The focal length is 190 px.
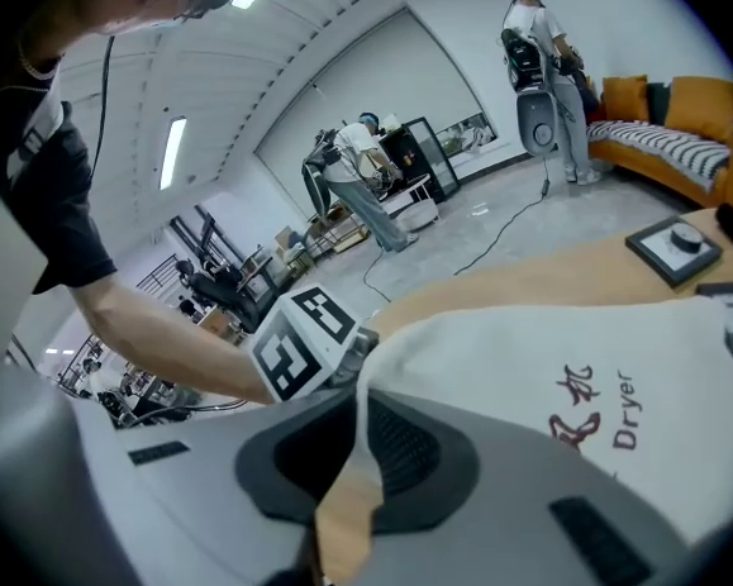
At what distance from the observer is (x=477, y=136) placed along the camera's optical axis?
5.945 feet

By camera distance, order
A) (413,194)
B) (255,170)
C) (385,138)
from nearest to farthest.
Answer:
(385,138)
(413,194)
(255,170)

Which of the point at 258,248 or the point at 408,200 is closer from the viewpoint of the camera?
the point at 408,200

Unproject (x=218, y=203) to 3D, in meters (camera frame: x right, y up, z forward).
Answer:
(-3.527, 2.173, 3.674)

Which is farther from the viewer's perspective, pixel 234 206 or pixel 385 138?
pixel 234 206

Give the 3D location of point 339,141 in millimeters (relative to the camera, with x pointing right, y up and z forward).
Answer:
(-215, 1240, 1325)

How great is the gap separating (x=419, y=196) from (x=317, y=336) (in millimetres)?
2467

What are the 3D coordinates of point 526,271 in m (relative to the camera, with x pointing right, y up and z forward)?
(0.260, 0.037, 0.259)

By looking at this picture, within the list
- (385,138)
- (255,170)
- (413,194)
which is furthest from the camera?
(255,170)

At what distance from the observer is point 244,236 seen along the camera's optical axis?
162.29 inches

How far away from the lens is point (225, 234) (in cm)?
432.5

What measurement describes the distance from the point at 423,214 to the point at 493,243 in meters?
0.922

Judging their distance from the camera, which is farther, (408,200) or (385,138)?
(408,200)

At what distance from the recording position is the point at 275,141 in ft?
8.821

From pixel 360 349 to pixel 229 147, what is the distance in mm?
4415

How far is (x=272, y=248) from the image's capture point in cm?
415.5

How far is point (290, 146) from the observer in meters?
2.709

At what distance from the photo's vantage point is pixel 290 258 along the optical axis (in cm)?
348.7

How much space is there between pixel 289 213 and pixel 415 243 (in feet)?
9.259

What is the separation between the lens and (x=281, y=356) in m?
0.126

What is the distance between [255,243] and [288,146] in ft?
7.894

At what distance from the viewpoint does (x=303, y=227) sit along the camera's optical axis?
3.570 metres

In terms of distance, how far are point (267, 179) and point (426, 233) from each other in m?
3.157
